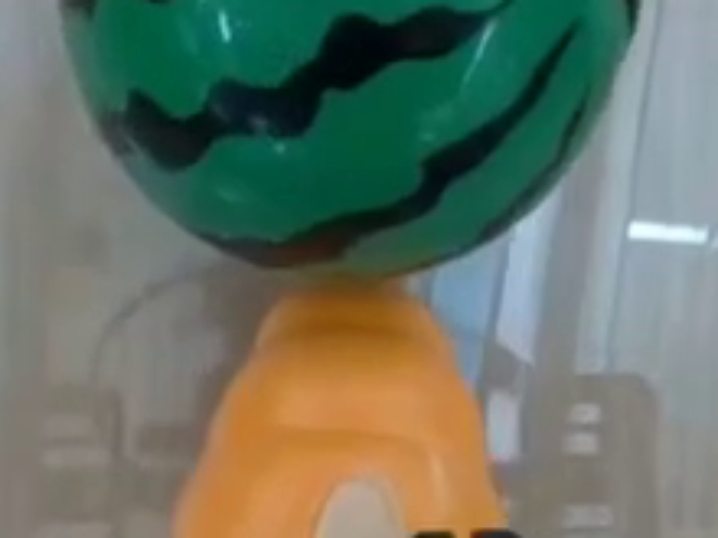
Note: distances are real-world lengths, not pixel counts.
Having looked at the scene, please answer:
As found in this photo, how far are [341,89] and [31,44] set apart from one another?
72mm

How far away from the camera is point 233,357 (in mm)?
152

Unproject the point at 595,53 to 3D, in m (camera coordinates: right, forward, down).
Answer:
(0.023, 0.106, -0.021)

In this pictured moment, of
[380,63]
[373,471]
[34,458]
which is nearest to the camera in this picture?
[380,63]

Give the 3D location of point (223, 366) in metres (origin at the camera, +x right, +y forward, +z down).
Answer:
(-0.019, 0.152, 0.014)

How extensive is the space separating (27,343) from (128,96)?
0.197 feet

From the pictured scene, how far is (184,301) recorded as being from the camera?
0.497 feet

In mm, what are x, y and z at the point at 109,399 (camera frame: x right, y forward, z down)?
(-36, 150, 19)

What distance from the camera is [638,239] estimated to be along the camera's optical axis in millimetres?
156

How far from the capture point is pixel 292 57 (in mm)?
96

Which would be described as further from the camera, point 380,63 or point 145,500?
point 145,500

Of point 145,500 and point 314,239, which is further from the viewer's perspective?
point 145,500

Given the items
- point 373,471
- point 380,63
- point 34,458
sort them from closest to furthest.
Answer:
point 380,63 → point 373,471 → point 34,458

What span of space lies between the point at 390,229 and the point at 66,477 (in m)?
0.072

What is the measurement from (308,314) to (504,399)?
3.9cm

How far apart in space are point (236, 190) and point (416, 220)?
18mm

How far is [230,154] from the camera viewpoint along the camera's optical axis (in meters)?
0.100

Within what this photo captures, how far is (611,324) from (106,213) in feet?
0.245

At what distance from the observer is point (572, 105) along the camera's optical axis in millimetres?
107

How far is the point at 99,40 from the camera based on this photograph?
102mm

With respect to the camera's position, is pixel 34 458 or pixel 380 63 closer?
pixel 380 63

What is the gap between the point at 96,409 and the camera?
0.492ft

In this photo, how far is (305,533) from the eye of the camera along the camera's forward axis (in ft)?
0.389
